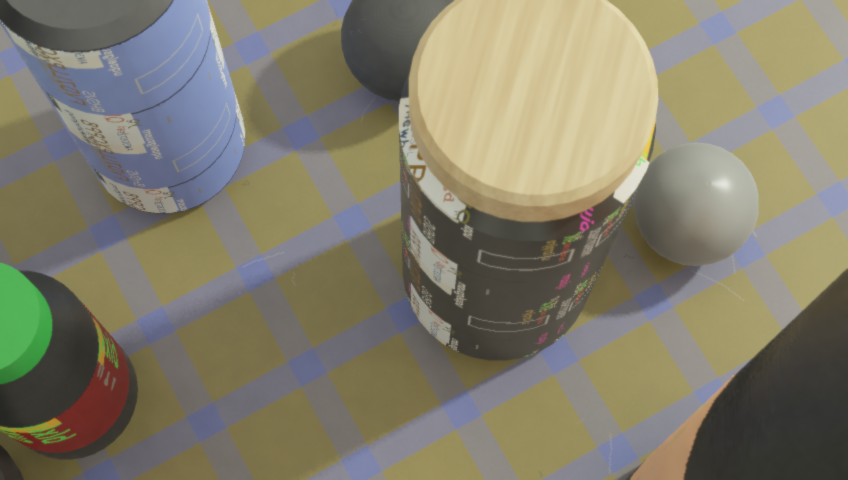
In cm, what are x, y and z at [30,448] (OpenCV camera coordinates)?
(-12.3, 6.5, 43.4)

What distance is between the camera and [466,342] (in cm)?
43.3

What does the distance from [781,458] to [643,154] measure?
0.431 ft

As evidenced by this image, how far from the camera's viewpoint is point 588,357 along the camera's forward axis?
1.492 ft

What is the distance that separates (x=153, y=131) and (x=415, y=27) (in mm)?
95

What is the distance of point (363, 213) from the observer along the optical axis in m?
0.47

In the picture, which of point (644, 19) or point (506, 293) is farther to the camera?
point (644, 19)

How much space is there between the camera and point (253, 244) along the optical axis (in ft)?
1.53

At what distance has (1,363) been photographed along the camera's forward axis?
0.35 meters

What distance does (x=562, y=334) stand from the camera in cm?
44.7

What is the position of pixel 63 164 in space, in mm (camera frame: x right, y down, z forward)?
(-123, -26, 474)

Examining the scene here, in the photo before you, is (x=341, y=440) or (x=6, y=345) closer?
(x=6, y=345)

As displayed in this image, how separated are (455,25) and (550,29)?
22 mm

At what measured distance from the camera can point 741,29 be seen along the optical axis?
0.49 meters

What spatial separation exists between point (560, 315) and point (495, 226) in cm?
9.2

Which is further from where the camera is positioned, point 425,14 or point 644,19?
point 644,19

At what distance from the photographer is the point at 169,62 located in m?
0.37
